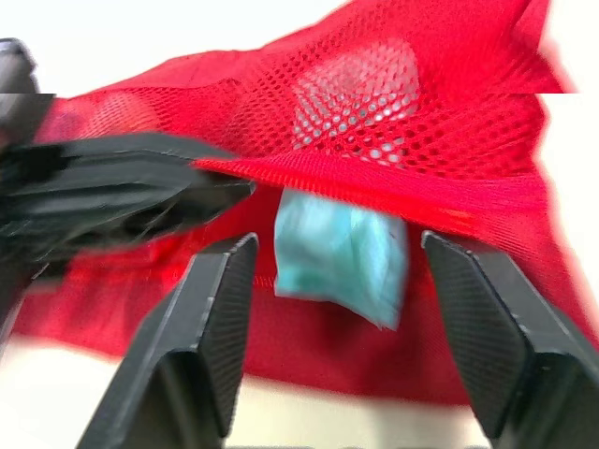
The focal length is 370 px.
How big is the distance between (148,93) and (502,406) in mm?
204

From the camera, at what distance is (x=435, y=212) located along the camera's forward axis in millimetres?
100

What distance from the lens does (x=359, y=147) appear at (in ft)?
0.426

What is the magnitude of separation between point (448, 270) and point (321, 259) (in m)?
0.041

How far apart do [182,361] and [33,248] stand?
7.8cm

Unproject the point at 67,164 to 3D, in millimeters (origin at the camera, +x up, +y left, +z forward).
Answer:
(17, 67, 104)

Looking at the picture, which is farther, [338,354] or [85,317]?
[85,317]

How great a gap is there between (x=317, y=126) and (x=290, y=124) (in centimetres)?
1.6

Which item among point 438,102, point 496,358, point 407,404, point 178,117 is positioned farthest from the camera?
point 178,117

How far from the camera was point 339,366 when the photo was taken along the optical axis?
0.112 meters

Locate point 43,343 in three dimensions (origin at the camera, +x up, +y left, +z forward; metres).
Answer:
(-0.057, 0.124, 0.172)

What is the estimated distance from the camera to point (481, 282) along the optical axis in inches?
2.72

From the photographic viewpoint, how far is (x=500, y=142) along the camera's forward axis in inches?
4.39

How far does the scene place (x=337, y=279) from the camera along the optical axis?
114 millimetres

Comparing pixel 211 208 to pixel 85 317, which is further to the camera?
pixel 85 317

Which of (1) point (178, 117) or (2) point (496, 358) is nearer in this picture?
(2) point (496, 358)

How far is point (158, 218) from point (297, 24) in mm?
154

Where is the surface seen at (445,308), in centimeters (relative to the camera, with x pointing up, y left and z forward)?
(-2.0, -3.5, 8.7)

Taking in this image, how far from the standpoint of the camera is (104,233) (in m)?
0.107

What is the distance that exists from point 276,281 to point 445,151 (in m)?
0.071

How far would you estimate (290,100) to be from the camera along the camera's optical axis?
167 millimetres

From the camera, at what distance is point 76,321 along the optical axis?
166 millimetres

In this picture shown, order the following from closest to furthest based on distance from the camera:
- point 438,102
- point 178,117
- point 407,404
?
1. point 407,404
2. point 438,102
3. point 178,117
